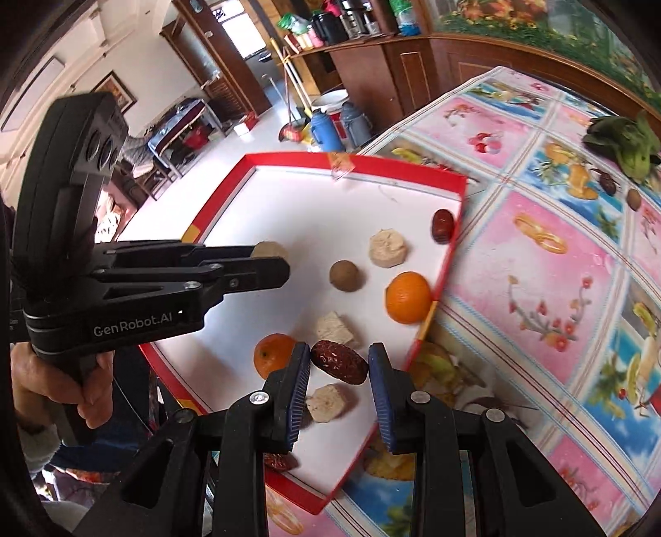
Q: Let me check the distance from the spot at pixel column 142, row 144 to the spot at pixel column 311, row 390.
1. 13.344 m
2. 3.886 m
3. 24.728 m
4. 7.201 m
A: 2
Q: What's the additional depth of the spot at pixel column 407, row 107 compared with the spot at pixel column 516, row 165?
1. 0.959 m
2. 0.441 m
A: 1
Q: Need depth of the spot at pixel column 121, row 321 from the camera.
1. 0.062 m
2. 0.042 m
3. 0.029 m
4. 0.090 m
A: 1
Q: Could you estimate how much farther the spot at pixel column 157, row 361 is from the camera than the spot at pixel column 325, row 487?
1. 0.037 m
2. 0.010 m
3. 0.019 m
4. 0.072 m
A: 4
Q: Please report the distance between the lens and the spot at pixel column 311, row 390.
1. 0.162 m
2. 0.312 m
A: 1
